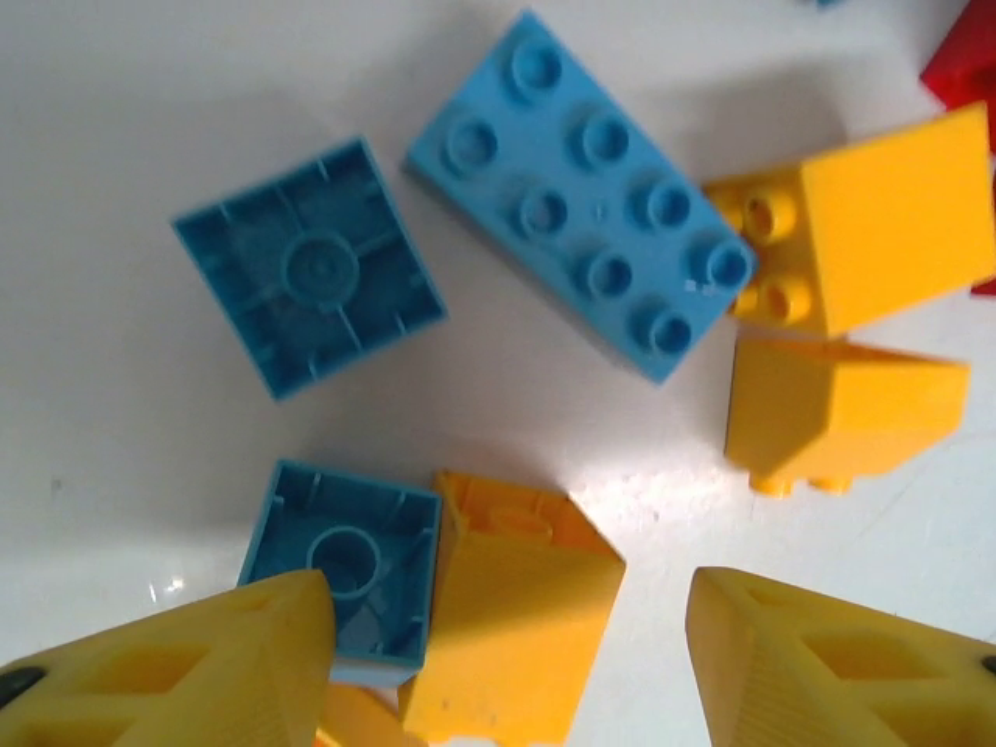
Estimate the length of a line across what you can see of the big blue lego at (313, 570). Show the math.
Real size ≈ 3.1 cm
Opposite edges: (247, 556), (431, 597)
Size in the image = √((431 - 247)² + (597 - 556)²) = 189 px
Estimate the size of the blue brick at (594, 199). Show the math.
Real size ≈ 6.2 cm
Opposite edges: (464, 85), (722, 312)
Size in the image = √((722 - 464)² + (312 - 85)²) = 344 px
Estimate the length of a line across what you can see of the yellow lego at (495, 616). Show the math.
Real size ≈ 3.2 cm
Opposite edges: (433, 605), (601, 635)
Size in the image = √((601 - 433)² + (635 - 605)²) = 171 px
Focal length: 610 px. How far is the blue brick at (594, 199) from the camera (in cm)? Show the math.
Depth = focal length · real size / size in the image = 610 · 6.2 / 344 = 11.0 cm
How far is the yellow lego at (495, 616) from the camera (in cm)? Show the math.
Depth = focal length · real size / size in the image = 610 · 3.2 / 171 = 11.4 cm
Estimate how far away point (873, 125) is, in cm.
13.7
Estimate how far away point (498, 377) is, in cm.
12.9
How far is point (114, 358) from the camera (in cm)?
11.3
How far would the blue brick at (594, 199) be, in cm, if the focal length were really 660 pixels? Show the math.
Depth = focal length · real size / size in the image = 660 · 6.2 / 344 = 11.9 cm
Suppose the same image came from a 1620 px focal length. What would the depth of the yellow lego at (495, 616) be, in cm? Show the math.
Depth = focal length · real size / size in the image = 1620 · 3.2 / 171 = 30.3 cm
